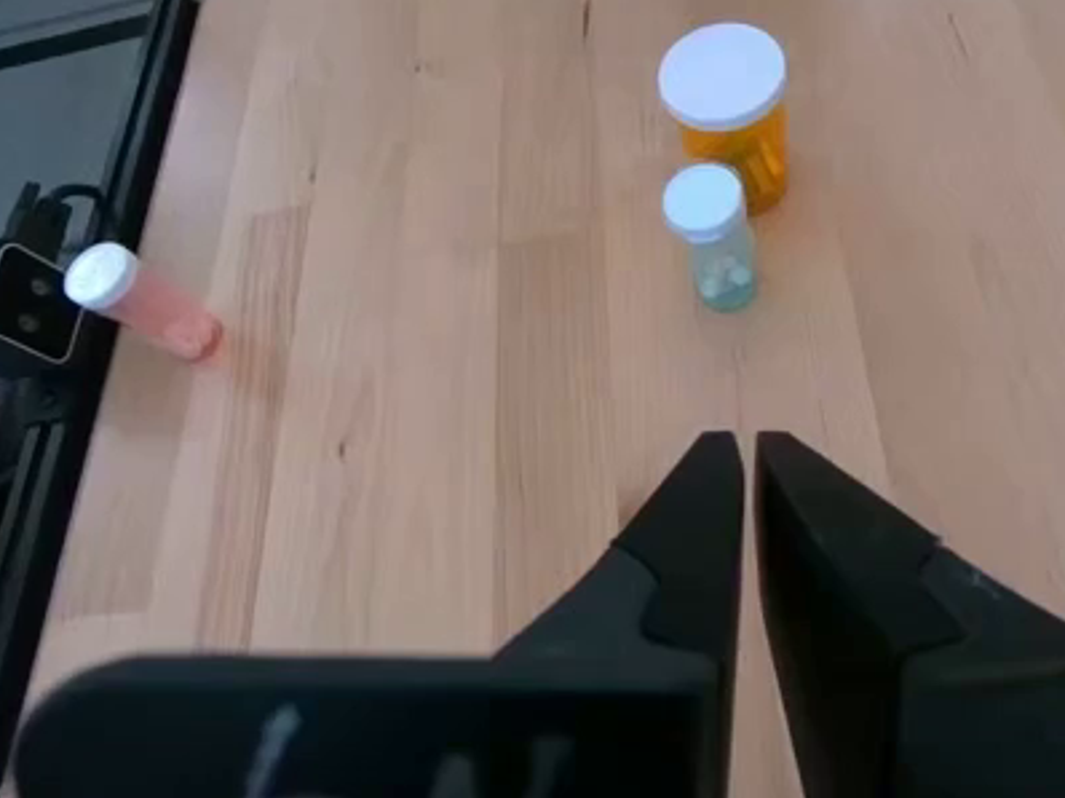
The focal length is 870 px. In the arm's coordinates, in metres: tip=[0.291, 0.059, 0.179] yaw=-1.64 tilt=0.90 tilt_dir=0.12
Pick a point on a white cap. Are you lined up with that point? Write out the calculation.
White cap: at (723, 65)
Spot straight below the gripper: (830, 669)
Offset right in the image ≈ -0.016 m
Offset up in the image ≈ 0.191 m
Image right, in the arm's axes = (cos(yaw), sin(yaw)) = (cos(-1.64), sin(-1.64)) = (-0.069, -0.998)
Image up, in the arm's axes = (-sin(yaw), cos(yaw)) = (0.998, -0.069)
Move = offset right × image right + offset up × image up = -0.016 × (-0.069, -0.998) + 0.191 × (0.998, -0.069) = (0.192, 0.003) m
Goal = tip + move = (0.291, 0.059) + (0.192, 0.003) = (0.483, 0.062) m
Distance to move = √(0.192² + 0.003²) = 0.192 m
Lined up (within 0.02 m)? 0.192 ≥ 0.02, so no
